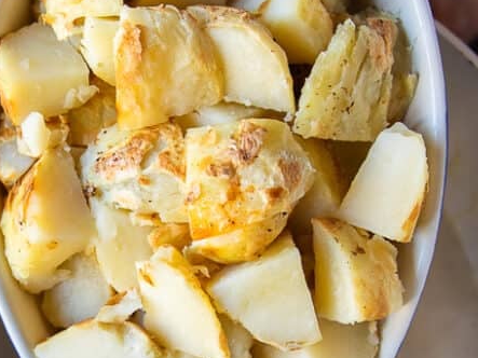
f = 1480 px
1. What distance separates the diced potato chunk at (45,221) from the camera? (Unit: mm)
550 millimetres
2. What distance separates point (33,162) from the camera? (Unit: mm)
564 millimetres
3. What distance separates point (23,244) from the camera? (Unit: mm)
554 millimetres
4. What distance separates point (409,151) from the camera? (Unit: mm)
550 millimetres
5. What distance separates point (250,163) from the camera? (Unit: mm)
532 millimetres
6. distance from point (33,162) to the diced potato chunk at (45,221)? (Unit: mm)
28 millimetres
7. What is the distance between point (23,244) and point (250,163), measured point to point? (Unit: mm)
92 millimetres
